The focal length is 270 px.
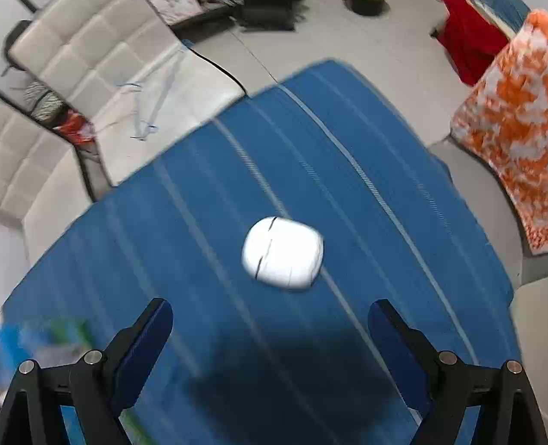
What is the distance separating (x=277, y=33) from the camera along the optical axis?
1115 mm

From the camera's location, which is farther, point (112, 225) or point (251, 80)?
point (251, 80)

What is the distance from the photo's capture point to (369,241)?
0.179 metres

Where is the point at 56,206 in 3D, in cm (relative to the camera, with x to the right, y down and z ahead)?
(-68.2, -5.4, 62.6)

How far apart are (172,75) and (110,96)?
0.222m

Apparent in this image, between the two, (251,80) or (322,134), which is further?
(251,80)

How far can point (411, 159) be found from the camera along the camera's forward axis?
18.5 centimetres

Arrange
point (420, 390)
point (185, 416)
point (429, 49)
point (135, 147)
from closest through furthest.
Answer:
point (420, 390) → point (185, 416) → point (135, 147) → point (429, 49)

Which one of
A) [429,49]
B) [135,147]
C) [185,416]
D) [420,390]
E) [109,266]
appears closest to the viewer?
[420,390]

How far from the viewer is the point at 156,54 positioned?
639 mm

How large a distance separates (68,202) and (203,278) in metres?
0.706

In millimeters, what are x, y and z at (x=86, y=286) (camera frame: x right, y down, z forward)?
(-184, 62, 208)

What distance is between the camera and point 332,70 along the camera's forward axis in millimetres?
209

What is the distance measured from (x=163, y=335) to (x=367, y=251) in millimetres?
141

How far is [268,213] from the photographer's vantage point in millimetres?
193

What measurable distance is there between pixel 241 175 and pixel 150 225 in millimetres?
88

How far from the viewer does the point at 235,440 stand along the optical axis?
163 millimetres

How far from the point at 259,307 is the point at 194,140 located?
0.484 ft

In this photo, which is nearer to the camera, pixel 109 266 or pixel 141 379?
pixel 141 379

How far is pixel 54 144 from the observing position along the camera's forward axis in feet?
1.982

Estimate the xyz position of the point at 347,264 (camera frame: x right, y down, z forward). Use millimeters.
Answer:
(52, 29, 178)

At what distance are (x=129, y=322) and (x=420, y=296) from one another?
236 millimetres

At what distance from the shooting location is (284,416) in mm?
163
